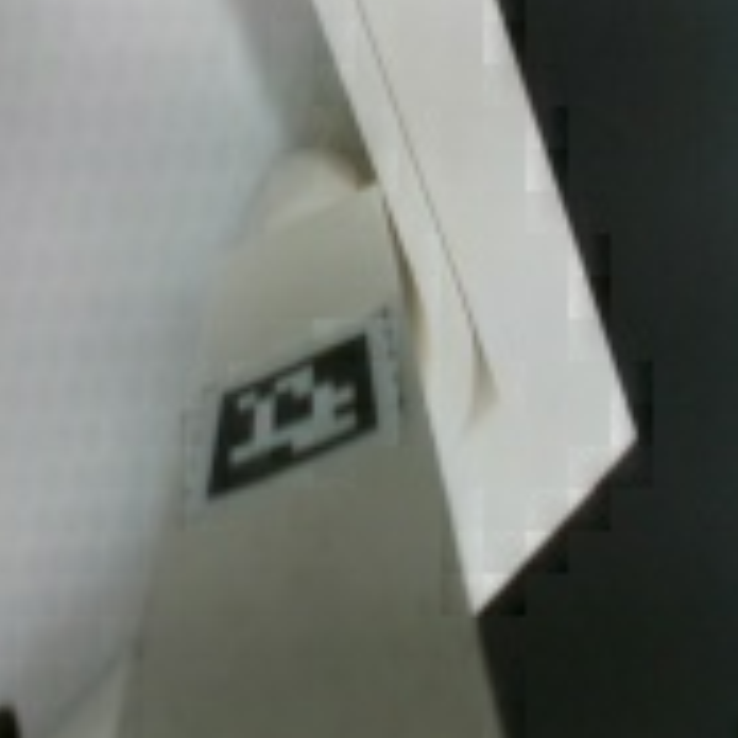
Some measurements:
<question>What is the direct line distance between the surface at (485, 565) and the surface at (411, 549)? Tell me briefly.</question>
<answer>Somewhere around 10.0 centimetres.</answer>
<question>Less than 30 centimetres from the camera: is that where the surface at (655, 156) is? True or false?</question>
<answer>true</answer>
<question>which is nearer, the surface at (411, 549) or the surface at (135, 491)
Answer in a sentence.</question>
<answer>The surface at (411, 549) is nearer.</answer>
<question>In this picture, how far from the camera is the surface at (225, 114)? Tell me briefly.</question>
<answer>Around 17.8 centimetres.</answer>
